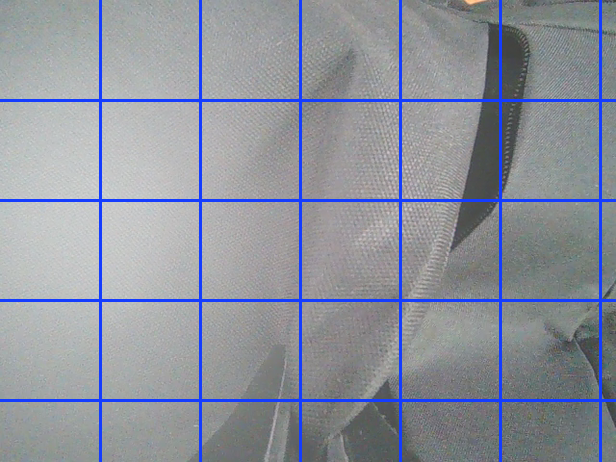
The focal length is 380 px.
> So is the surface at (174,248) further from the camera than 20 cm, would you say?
No
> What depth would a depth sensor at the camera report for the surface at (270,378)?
7.6 cm
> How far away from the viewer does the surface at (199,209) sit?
12.4 cm
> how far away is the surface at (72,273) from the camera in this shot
12.2 cm
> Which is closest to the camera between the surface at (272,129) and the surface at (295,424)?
The surface at (295,424)
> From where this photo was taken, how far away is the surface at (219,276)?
12.8 cm
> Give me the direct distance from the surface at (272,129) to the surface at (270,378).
7.1 cm
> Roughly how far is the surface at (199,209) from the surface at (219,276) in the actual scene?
2.4 cm
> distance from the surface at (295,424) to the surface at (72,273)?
9.1 cm
